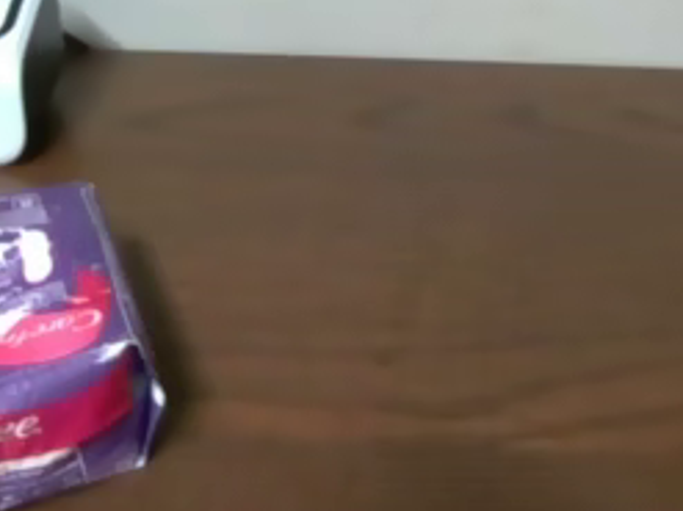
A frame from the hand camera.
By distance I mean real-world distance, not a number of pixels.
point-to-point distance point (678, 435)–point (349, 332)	13cm
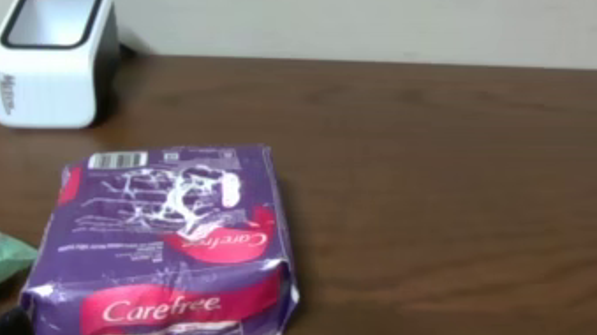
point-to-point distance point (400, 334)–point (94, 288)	16cm
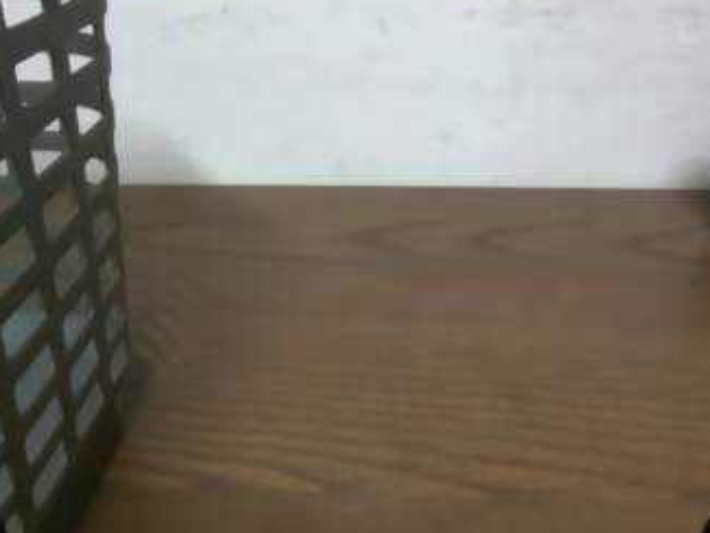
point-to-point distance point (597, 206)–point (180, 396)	36cm
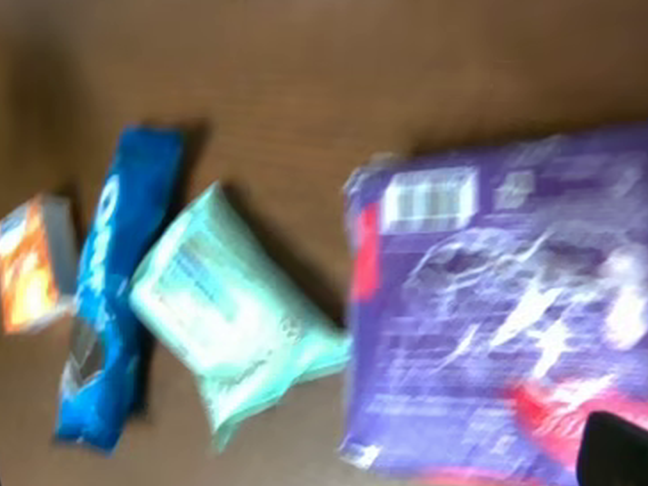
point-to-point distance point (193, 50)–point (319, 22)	8cm
